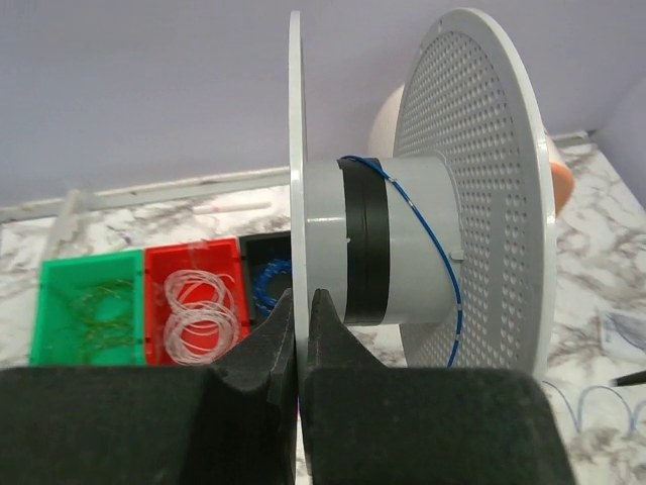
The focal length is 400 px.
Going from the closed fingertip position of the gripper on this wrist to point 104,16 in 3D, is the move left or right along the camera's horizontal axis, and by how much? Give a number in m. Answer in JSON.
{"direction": "left", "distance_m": 0.234}

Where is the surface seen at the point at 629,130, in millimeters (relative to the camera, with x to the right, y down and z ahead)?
(620, -238, 800)

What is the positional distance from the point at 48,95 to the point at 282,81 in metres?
0.294

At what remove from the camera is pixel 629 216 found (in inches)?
29.31

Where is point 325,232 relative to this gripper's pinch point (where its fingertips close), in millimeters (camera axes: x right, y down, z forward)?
(6, -25, 8)

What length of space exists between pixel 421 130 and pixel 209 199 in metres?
0.517

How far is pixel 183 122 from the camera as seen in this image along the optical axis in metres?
0.573

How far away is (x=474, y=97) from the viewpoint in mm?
145

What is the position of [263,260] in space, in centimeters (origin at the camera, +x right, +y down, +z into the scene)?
(-9.3, 1.9, 59.2)

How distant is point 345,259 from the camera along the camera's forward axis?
0.158m

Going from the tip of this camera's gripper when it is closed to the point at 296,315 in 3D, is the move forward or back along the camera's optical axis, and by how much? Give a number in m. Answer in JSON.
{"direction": "back", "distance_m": 0.049}

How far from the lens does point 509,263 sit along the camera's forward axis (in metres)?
0.127

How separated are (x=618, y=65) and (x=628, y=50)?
0.031 metres

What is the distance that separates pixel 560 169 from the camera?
44.2 cm

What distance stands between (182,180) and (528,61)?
60.5cm

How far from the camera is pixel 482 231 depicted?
14.2 centimetres

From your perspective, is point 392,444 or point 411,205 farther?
point 411,205

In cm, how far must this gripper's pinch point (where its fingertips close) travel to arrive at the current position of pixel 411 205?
5.6

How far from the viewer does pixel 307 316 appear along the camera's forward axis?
10.1cm

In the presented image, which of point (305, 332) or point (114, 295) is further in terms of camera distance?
point (114, 295)

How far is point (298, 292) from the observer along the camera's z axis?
0.333 feet

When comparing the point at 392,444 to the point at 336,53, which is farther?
the point at 336,53

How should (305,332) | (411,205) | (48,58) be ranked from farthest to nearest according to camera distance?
(48,58) → (411,205) → (305,332)

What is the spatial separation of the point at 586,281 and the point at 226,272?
59.3 cm

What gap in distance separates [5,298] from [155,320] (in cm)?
24.0

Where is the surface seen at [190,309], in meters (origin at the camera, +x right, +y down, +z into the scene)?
(-0.190, 0.087, 0.552)

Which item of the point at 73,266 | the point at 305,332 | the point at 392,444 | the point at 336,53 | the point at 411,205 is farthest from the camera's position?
the point at 336,53
